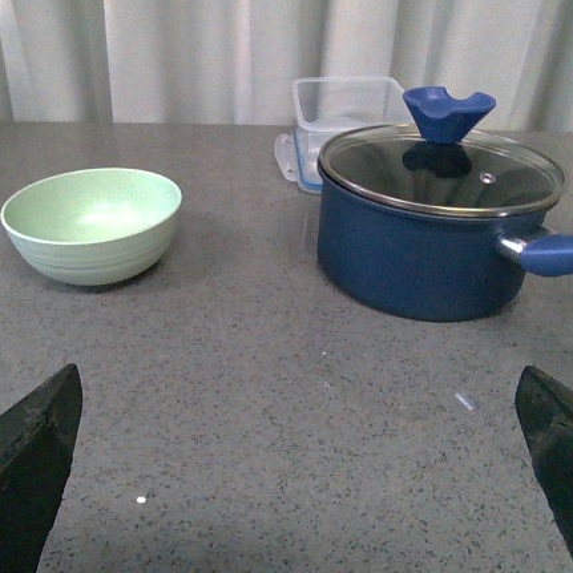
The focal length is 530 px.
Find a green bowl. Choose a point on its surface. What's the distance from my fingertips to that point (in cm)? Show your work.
Where the fingertips would meet: at (286, 379), depth ≈ 10.0 cm
Green bowl: at (91, 224), depth ≈ 46.2 cm
Ahead = object depth − fingertip depth = 46.2 − 10.0 = 36.2 cm
Right of the fingertips ≈ -14.2 cm
Down from the fingertips ≈ -5.4 cm
Distance = √(ahead² + right² + down²) = √(36.2² + (-14.2)² + (-5.4)²) = 39.3 cm
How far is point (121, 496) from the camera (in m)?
0.250
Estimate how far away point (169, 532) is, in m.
0.235
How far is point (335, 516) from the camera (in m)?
0.241
